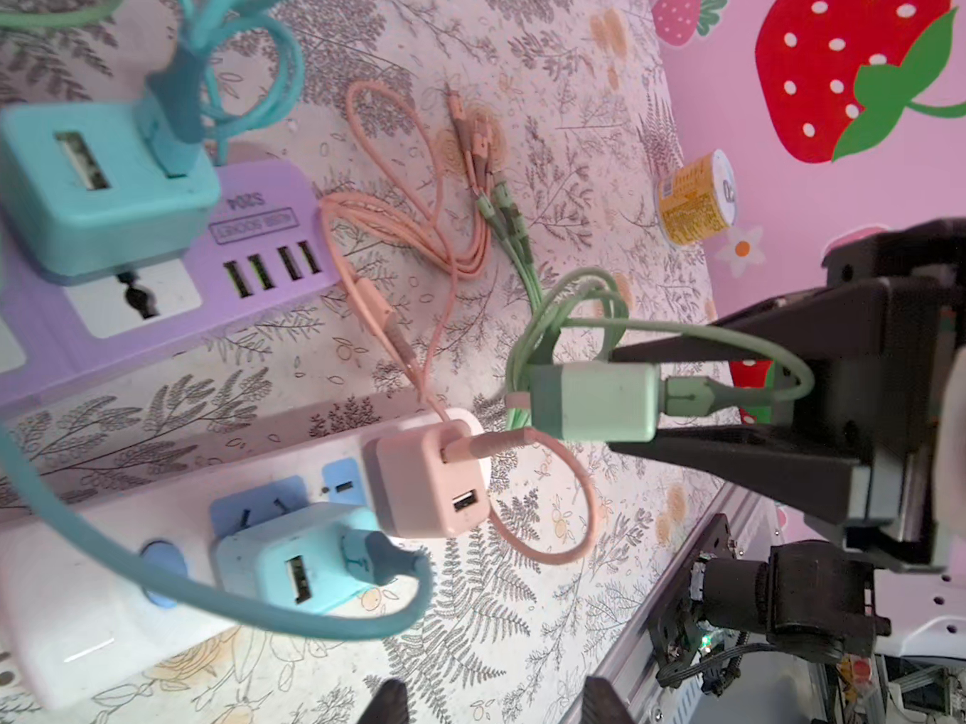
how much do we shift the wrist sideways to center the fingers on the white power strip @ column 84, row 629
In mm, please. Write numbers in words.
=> One hundred eighteen millimetres left
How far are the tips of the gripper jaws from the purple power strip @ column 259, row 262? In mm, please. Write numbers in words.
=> One hundred sixty-nine millimetres
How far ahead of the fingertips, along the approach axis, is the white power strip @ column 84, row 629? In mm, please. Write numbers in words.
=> Thirty-nine millimetres
